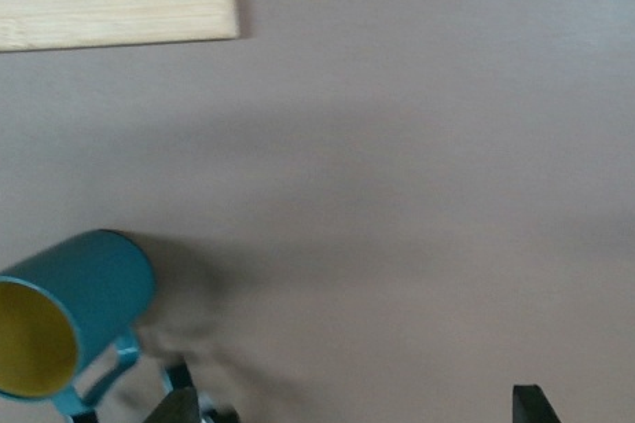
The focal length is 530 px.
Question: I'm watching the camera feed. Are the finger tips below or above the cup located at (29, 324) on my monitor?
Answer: below

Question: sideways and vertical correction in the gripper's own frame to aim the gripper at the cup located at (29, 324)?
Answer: 22.9 centimetres left, then 4.3 centimetres down

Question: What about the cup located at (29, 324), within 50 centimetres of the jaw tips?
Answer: yes

